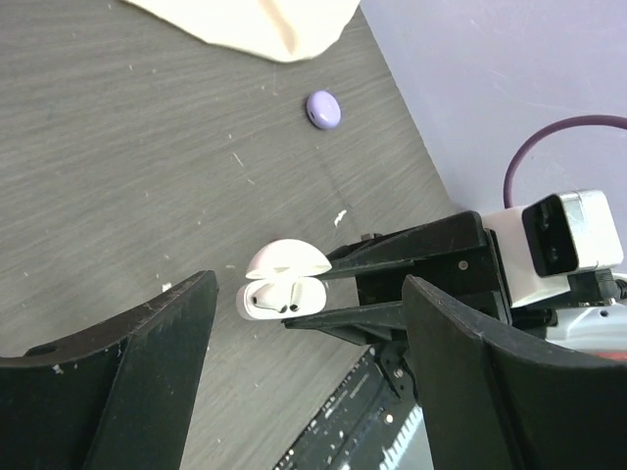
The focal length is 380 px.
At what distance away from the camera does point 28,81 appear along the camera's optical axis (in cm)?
28.7

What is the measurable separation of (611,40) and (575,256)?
48.8cm

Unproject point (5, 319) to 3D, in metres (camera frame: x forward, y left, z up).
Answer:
(0.247, 0.201, -0.054)

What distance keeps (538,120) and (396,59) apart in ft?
0.84

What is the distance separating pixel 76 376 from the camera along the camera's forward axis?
60 mm

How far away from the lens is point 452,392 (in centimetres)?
9.6

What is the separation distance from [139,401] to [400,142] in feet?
1.94

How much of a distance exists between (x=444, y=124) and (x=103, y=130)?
552mm

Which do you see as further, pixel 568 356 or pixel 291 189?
pixel 291 189

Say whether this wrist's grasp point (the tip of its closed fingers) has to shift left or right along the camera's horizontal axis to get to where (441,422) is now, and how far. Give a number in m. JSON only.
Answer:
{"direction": "right", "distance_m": 0.037}

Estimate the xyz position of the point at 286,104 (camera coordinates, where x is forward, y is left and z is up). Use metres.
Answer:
(0.462, 0.033, 0.160)

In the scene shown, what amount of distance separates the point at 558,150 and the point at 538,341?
2.051 feet

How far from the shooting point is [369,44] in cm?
62.0

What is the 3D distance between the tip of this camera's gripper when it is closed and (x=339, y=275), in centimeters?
8.6

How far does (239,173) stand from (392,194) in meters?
0.26

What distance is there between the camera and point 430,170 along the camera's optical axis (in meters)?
0.66

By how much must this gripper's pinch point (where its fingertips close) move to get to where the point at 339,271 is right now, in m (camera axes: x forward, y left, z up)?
(0.075, -0.017, -0.004)

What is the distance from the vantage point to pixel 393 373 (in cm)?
46.7

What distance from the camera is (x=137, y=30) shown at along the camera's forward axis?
0.35 metres

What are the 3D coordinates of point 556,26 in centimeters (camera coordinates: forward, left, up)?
(52.4, -33.6, 29.0)

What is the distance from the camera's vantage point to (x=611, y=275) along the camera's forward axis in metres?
0.19

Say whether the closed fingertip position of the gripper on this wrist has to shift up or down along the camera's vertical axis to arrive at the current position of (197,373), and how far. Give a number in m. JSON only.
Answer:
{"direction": "down", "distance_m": 0.028}

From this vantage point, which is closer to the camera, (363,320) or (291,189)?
(363,320)

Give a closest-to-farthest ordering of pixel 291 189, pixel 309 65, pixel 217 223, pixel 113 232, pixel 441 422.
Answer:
pixel 441 422 < pixel 113 232 < pixel 217 223 < pixel 291 189 < pixel 309 65

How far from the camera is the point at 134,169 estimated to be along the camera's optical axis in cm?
32.5

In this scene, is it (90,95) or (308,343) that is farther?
(308,343)

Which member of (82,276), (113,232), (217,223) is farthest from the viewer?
(217,223)
